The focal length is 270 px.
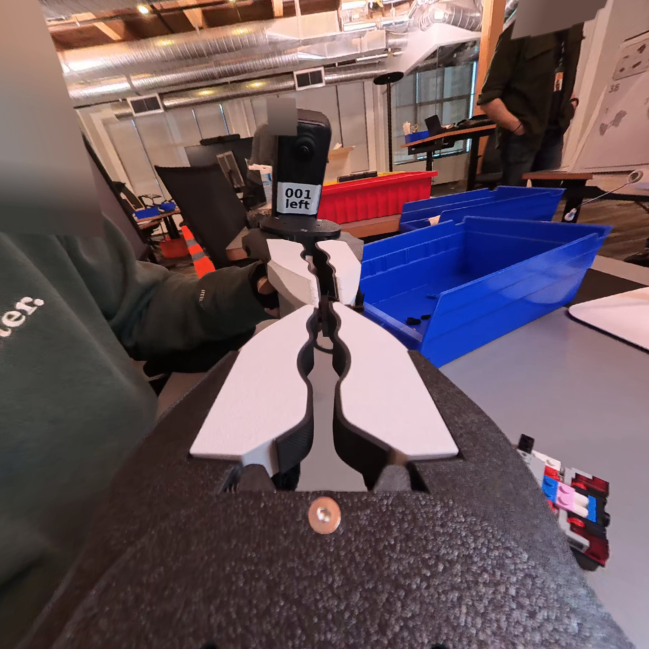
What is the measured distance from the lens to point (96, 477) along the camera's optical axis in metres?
0.215

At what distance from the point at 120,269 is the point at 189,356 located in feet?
0.452

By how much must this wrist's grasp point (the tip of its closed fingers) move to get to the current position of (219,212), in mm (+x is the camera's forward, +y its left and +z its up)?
(1062, 466, 490)

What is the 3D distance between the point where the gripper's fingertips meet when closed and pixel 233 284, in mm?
229

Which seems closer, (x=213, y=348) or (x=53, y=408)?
(x=53, y=408)

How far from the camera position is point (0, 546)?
0.158 metres

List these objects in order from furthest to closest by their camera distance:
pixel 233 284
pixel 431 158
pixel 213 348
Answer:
pixel 431 158 > pixel 213 348 > pixel 233 284

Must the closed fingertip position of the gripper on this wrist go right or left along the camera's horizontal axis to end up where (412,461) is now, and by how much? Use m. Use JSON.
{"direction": "right", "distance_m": 0.021}

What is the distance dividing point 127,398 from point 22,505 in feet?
0.326

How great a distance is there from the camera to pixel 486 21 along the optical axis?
10.725 feet

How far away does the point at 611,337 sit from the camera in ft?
1.019

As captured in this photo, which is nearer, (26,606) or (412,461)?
(412,461)

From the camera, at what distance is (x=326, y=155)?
22.5 cm

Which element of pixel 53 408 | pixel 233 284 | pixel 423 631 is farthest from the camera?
pixel 233 284

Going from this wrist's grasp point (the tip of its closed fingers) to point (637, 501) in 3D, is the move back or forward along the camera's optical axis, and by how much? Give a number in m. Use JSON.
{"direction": "forward", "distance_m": 0.030}

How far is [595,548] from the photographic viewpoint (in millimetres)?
145

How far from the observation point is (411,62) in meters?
4.908

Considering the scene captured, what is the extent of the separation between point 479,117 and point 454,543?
12.614 ft

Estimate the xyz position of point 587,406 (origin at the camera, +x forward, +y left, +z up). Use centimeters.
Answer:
(23.8, -23.0, -7.2)

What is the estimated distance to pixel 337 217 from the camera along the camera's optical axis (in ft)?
2.726

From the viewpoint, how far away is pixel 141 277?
1.167ft

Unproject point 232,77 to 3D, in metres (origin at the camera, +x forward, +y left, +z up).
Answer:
(4.517, 1.523, 4.102)

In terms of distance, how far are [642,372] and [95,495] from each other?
493mm

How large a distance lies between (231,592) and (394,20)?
647.9 centimetres

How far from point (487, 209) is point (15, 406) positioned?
745 mm

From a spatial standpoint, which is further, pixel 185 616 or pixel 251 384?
pixel 251 384

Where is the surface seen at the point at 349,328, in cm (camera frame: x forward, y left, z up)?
(10.7, -1.0, -0.2)
